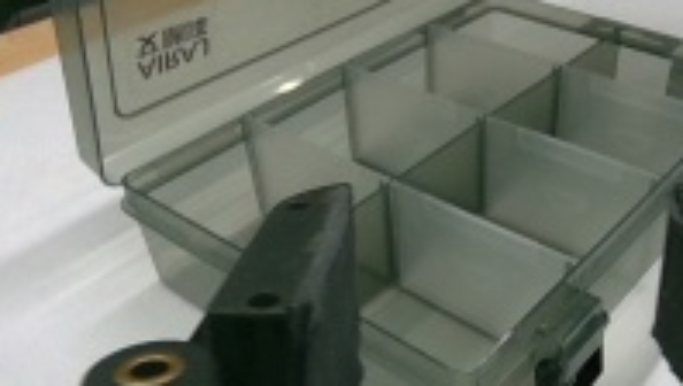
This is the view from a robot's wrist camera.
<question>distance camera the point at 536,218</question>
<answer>Approximately 0.249 metres.</answer>
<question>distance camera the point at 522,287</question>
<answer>Approximately 0.203 metres.</answer>
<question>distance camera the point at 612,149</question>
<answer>Approximately 0.270 metres.</answer>
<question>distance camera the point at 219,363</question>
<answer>Approximately 0.079 metres.</answer>
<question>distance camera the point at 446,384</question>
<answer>Approximately 0.160 metres.</answer>
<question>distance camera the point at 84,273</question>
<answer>Approximately 0.267 metres.</answer>
